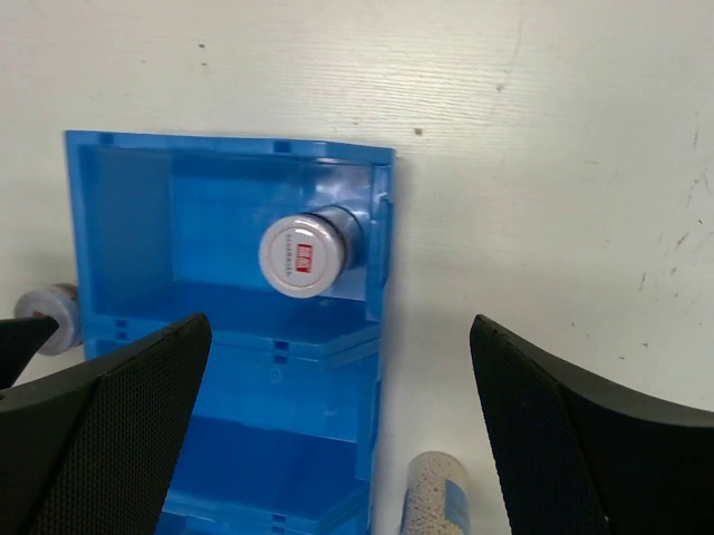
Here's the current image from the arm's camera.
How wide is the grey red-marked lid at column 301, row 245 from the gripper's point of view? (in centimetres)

6

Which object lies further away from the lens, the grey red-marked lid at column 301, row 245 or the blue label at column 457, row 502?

blue label

